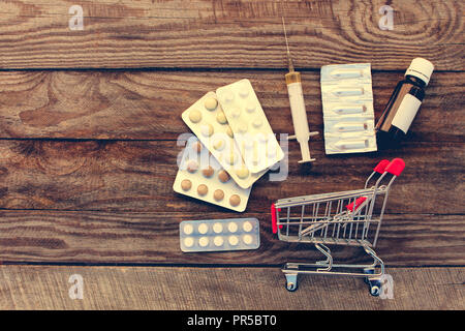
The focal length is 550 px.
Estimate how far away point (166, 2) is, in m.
0.516
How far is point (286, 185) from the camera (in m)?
0.517
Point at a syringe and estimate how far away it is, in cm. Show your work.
Position in the image: (298, 107)
Opposite edges: (282, 17), (307, 161)
Apparent size = √((307 - 282)² + (161 - 17)²) = 146 px
Physical size ≈ 13.6 cm
Depth = focal length · physical size / apparent size = 550 · 13.6 / 146 = 51.2 cm
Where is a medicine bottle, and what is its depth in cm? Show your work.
Position in the image: (403, 103)
Opposite edges: (381, 148), (426, 60)
Apparent size = √((426 - 381)² + (148 - 60)²) = 99 px
Physical size ≈ 9.0 cm
Depth = focal length · physical size / apparent size = 550 · 9.0 / 99 = 50.0 cm
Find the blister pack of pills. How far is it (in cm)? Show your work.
Position in the image: (218, 138)
Opposite edges: (195, 102), (249, 186)
Apparent size = √((249 - 195)² + (186 - 102)²) = 100 px
Physical size ≈ 9.3 cm
Depth = focal length · physical size / apparent size = 550 · 9.3 / 100 = 51.1 cm
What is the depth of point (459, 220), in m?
0.520
